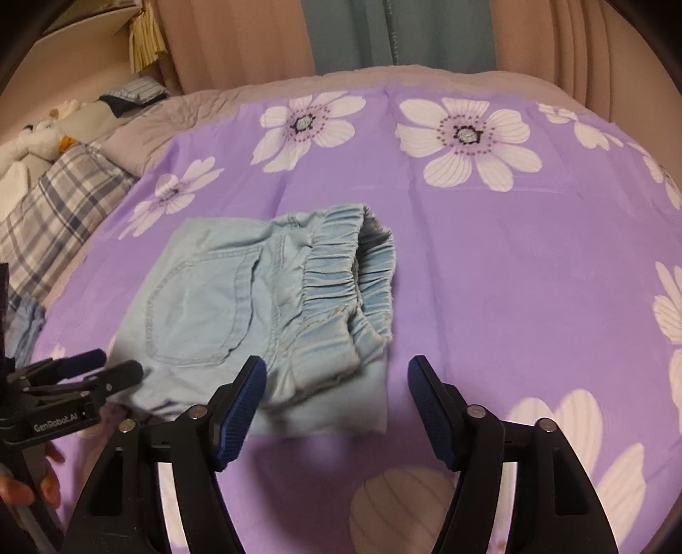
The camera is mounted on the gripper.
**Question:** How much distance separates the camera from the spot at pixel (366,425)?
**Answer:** The depth of the spot at pixel (366,425) is 11.8 cm.

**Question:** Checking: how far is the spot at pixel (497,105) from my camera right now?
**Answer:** The picture puts the spot at pixel (497,105) at a depth of 36.0 cm.

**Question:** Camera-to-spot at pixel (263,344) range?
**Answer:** The estimated depth of the spot at pixel (263,344) from the camera is 15.0 cm.

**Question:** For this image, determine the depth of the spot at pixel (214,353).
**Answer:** Along the camera's viewing axis, the spot at pixel (214,353) is 15.4 cm out.

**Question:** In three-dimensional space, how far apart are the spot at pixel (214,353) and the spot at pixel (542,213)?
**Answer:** The spot at pixel (214,353) and the spot at pixel (542,213) sit about 33.3 cm from each other.

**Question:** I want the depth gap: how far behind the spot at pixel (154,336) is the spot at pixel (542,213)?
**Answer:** The additional distance from the camera to the spot at pixel (542,213), beyond the spot at pixel (154,336), is 4.7 cm.

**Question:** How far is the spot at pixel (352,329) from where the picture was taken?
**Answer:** The z-distance from the camera to the spot at pixel (352,329) is 12.0 cm.

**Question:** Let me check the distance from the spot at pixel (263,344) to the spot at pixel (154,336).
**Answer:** The straight-line distance between the spot at pixel (263,344) and the spot at pixel (154,336) is 10.3 cm.

